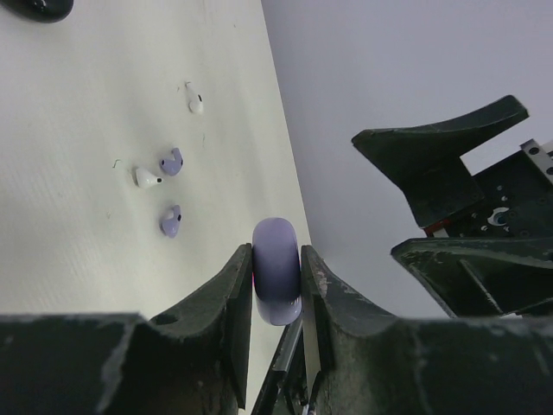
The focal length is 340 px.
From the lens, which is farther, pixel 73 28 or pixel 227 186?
pixel 227 186

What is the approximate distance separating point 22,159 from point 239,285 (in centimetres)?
15.6

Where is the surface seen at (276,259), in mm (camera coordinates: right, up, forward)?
(-2, -22, 139)

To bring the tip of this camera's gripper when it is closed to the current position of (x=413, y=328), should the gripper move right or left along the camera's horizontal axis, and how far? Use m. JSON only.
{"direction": "right", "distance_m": 0.017}

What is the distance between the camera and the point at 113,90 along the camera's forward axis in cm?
24.5

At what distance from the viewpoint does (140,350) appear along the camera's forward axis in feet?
0.11

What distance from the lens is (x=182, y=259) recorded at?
30.0 cm

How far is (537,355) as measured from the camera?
1.27 inches

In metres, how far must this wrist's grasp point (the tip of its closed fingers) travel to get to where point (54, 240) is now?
0.13

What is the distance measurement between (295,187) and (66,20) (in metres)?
0.53

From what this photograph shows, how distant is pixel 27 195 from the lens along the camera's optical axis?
176 millimetres

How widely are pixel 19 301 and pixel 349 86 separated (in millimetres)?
683

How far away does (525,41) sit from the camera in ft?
2.02

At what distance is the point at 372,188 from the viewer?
76.9 centimetres

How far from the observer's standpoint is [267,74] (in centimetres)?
62.4

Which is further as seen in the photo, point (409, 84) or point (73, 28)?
point (409, 84)

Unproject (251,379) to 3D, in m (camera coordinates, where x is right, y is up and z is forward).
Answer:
(-0.036, -0.206, 0.399)

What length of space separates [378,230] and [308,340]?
71.4 cm

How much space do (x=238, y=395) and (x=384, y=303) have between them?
83.1 centimetres

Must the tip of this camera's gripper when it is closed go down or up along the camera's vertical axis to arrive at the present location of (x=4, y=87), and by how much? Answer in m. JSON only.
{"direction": "up", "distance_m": 0.081}

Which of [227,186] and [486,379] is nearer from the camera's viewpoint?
[486,379]

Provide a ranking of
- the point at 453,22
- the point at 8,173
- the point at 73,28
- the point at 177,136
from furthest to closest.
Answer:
the point at 453,22
the point at 177,136
the point at 73,28
the point at 8,173

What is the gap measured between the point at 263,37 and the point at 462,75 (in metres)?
0.40

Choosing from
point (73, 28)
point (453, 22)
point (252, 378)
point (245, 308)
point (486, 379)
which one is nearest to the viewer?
point (486, 379)

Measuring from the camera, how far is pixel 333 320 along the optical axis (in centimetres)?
7.0

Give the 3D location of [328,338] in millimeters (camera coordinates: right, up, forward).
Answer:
(10, -28, 72)

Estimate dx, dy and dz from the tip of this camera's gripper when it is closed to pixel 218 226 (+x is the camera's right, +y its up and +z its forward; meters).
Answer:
(-0.068, -0.003, 0.221)
